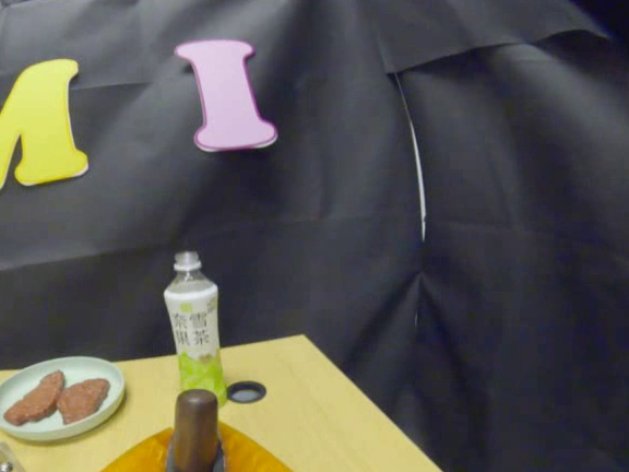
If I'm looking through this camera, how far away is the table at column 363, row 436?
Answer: 0.307 m.
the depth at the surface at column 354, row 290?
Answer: 0.731 m.
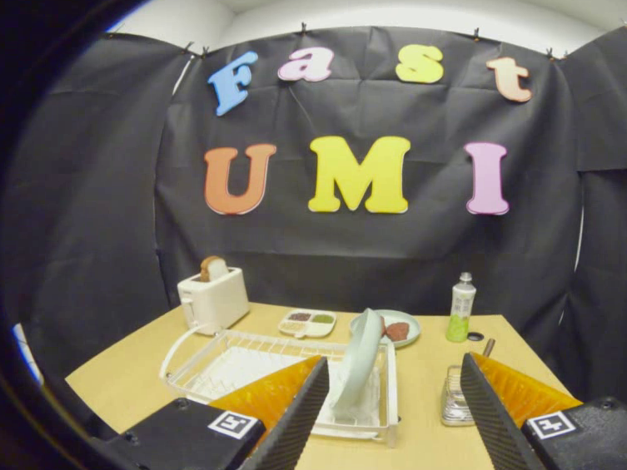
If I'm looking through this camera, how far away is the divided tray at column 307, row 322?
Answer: 0.735 m.
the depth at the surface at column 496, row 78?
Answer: 0.686 m.
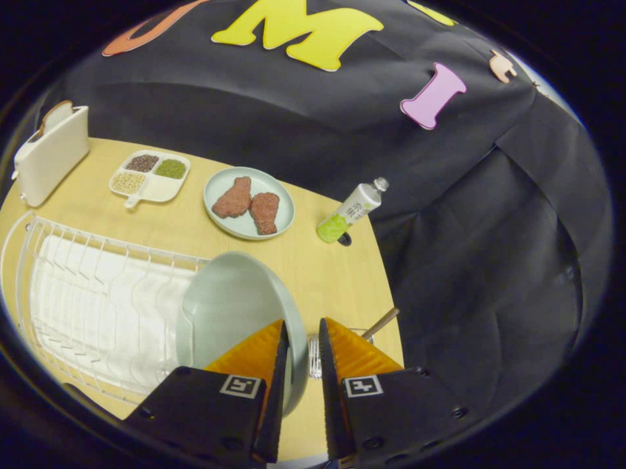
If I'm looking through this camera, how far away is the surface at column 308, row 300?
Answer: 0.381 m.
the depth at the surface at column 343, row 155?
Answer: 0.597 m.
